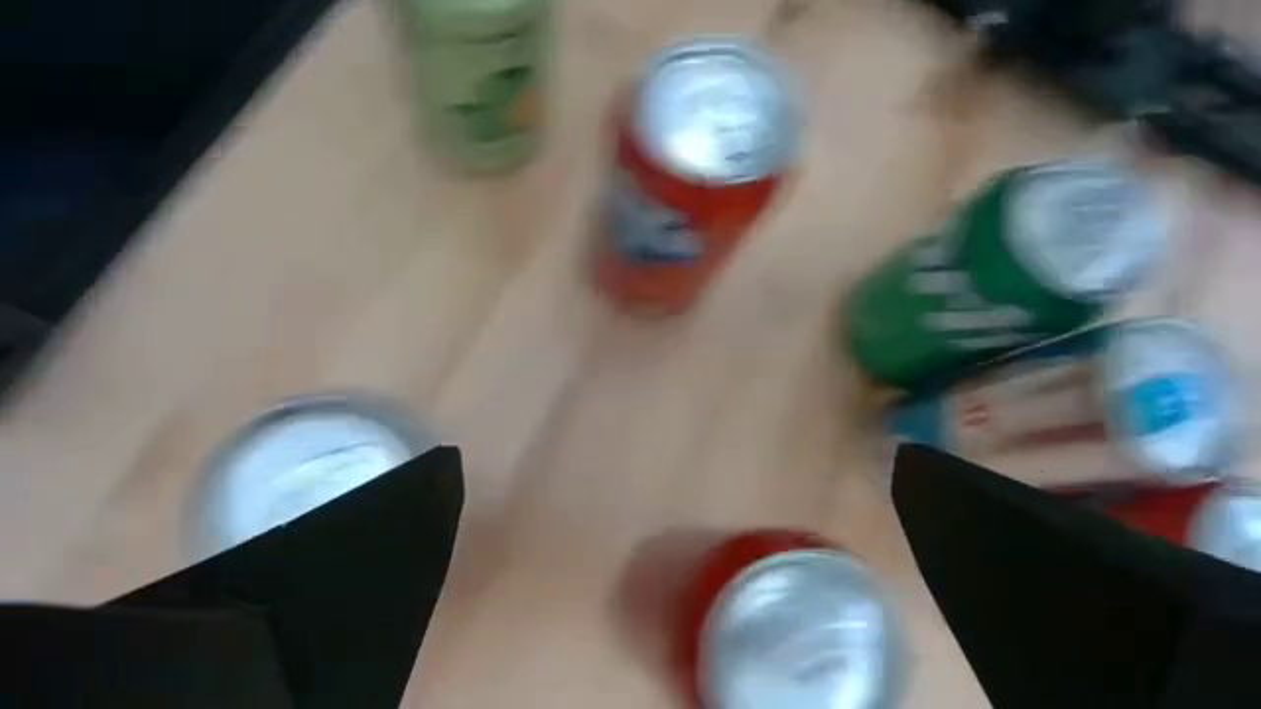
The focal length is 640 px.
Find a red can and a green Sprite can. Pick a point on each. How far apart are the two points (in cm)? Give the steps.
Red can: at (706, 119), depth ≈ 19.7 cm
Green Sprite can: at (1053, 243), depth ≈ 20.5 cm
Gap across the image ≈ 12.0 cm
Depth gap = 20.5 - 19.7 = 0.8 cm
Total distance = √(gap across the image² + depth gap²) = √(12.0² + 0.8²) = 12.0 cm
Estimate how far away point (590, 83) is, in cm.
33.6
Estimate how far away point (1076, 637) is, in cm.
6.9
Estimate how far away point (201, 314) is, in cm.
27.6
